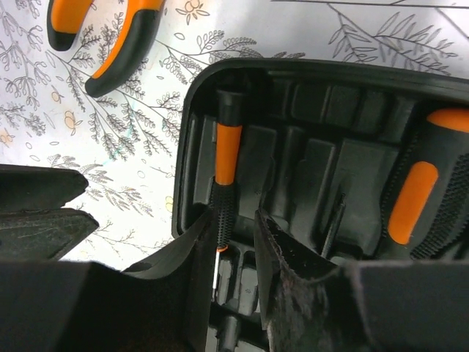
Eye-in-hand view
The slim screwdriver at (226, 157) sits 0.031 m from the gripper's fingertips.
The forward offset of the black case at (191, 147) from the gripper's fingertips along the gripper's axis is 0.025 m.
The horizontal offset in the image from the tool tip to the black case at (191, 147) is 0.023 m left.
